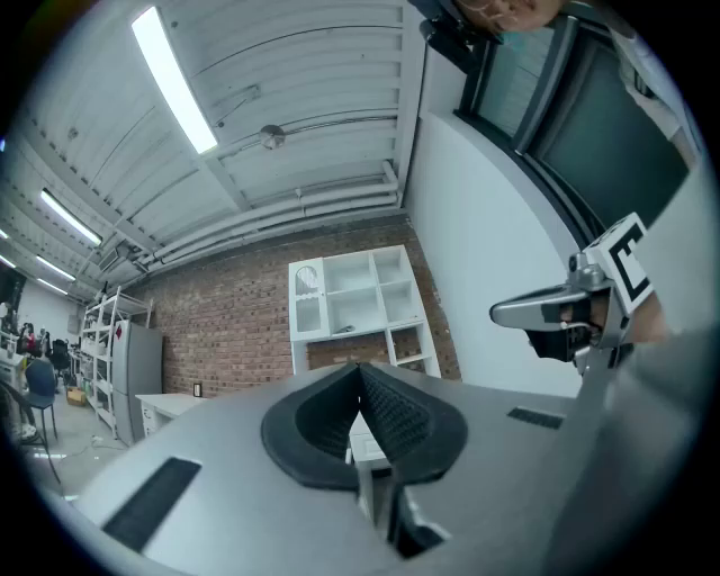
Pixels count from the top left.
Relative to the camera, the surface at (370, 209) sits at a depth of 1.83 m.
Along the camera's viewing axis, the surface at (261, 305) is 1.61 m out.
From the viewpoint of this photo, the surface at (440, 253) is 1.47 m away.
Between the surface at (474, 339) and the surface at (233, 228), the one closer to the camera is the surface at (474, 339).
